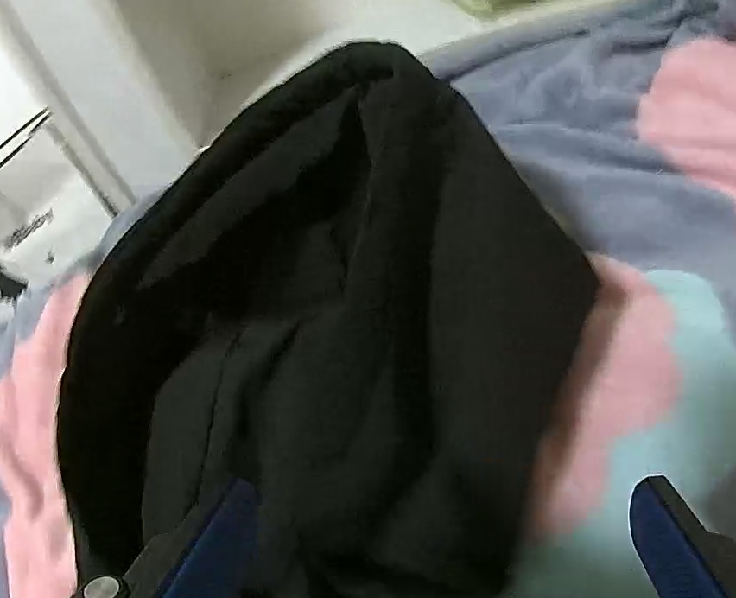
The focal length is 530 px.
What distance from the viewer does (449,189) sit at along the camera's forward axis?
0.204 metres

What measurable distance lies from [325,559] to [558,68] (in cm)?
35.9

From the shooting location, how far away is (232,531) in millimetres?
97

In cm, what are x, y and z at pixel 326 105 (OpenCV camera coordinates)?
(-2.0, -8.6, 22.6)

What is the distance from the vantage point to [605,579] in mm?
175

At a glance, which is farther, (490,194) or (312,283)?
(312,283)

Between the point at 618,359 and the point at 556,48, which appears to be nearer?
the point at 618,359

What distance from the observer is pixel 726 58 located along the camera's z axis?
30.9 cm

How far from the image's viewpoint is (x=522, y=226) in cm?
20.2

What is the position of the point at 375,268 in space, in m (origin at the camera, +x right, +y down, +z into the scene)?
(0.003, -0.012, 0.204)

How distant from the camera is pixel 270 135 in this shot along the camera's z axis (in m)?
0.232

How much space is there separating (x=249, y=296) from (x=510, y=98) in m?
0.239

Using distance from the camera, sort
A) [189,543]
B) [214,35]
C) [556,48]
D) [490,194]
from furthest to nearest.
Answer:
[214,35], [556,48], [490,194], [189,543]

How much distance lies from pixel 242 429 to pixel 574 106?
11.64 inches

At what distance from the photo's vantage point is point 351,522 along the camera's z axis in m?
0.185

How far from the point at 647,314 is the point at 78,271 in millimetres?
443

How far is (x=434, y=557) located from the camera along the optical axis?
17.3 cm

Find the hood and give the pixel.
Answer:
(345, 244)
